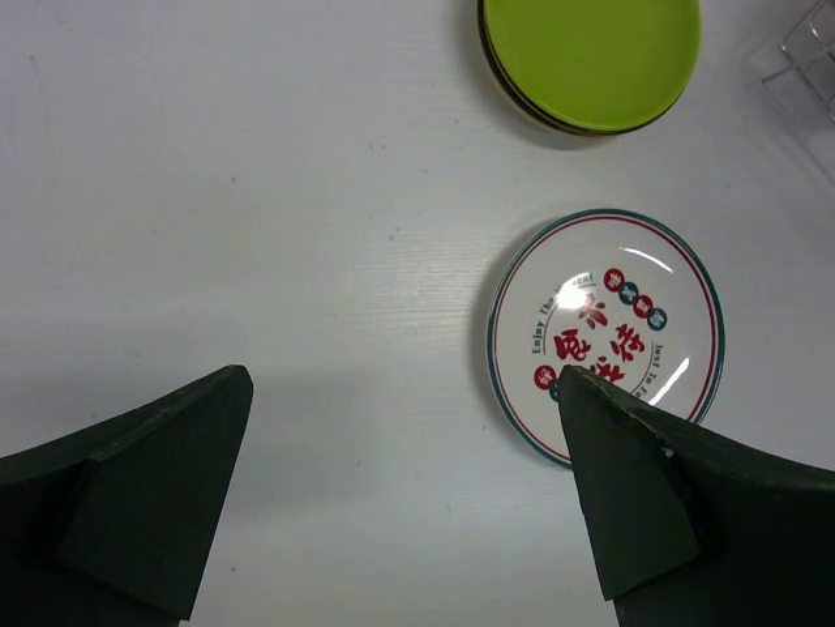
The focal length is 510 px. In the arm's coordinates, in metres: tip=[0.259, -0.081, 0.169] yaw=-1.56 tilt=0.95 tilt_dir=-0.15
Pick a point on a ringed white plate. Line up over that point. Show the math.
Ringed white plate: at (607, 293)
Spot straight below the gripper: (351, 360)
Gap right in the picture ≈ 0.173 m
Gap up in the picture ≈ 0.044 m
Picture right, in the arm's axes = (cos(yaw), sin(yaw)) = (cos(-1.56), sin(-1.56)) = (0.011, -1.000)
Picture up, in the arm's axes = (-sin(yaw), cos(yaw)) = (1.000, 0.011)
Move = gap right × picture right + gap up × picture up = 0.173 × (0.011, -1.000) + 0.044 × (1.000, 0.011) = (0.046, -0.173) m
Goal = tip + move = (0.259, -0.081) + (0.046, -0.173) = (0.305, -0.254) m
Length of the move = √(0.046² + (-0.173)²) = 0.179 m
Lined up before the move (within 0.02 m)? 0.179 ≥ 0.02, so no
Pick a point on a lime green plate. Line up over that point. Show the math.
Lime green plate: at (602, 64)
Spot straight below the gripper: (351, 360)
Gap right in the picture ≈ 0.165 m
Gap up in the picture ≈ 0.196 m
Picture right, in the arm's axes = (cos(yaw), sin(yaw)) = (cos(-1.56), sin(-1.56)) = (0.011, -1.000)
Picture up, in the arm's axes = (-sin(yaw), cos(yaw)) = (1.000, 0.011)
Move = gap right × picture right + gap up × picture up = 0.165 × (0.011, -1.000) + 0.196 × (1.000, 0.011) = (0.198, -0.163) m
Goal = tip + move = (0.259, -0.081) + (0.198, -0.163) = (0.457, -0.244) m
Length of the move = √(0.198² + (-0.163)²) = 0.256 m
Lined up before the move (within 0.02 m)? 0.256 ≥ 0.02, so no
